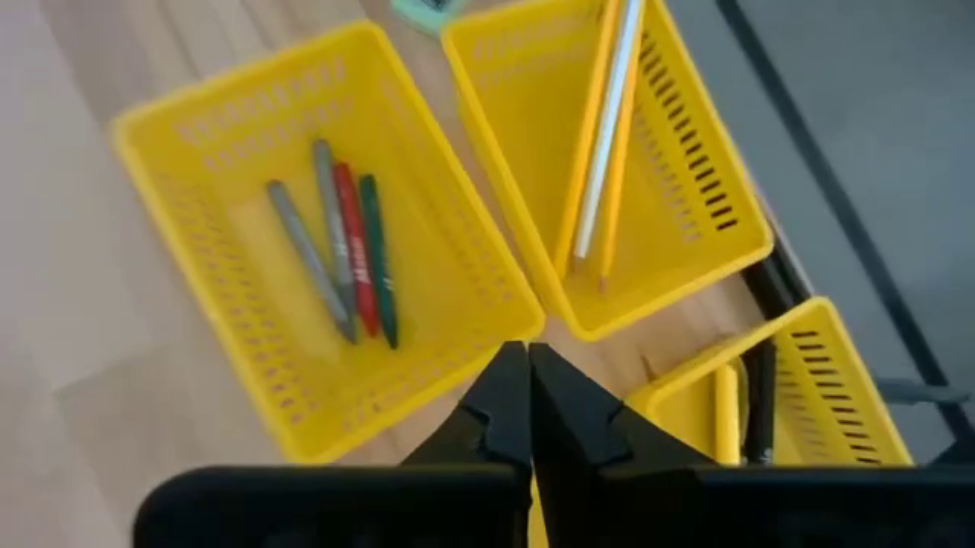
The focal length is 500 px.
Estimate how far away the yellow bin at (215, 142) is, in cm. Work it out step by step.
Actual size ≈ 15.0 cm
Opposite edges: (237, 71), (424, 402)
Apparent size = √((424 - 237)² + (402 - 71)²) = 380 px
Distance = focal length · actual size / apparent size = 500 · 15.0 / 380 = 19.7 cm
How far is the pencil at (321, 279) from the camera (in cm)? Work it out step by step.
Actual size ≈ 8.8 cm
Opposite edges: (271, 181), (354, 342)
Apparent size = √((354 - 271)² + (342 - 181)²) = 181 px
Distance = focal length · actual size / apparent size = 500 · 8.8 / 181 = 24.3 cm
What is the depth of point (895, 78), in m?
1.44
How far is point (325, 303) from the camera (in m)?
0.24
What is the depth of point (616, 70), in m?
0.24
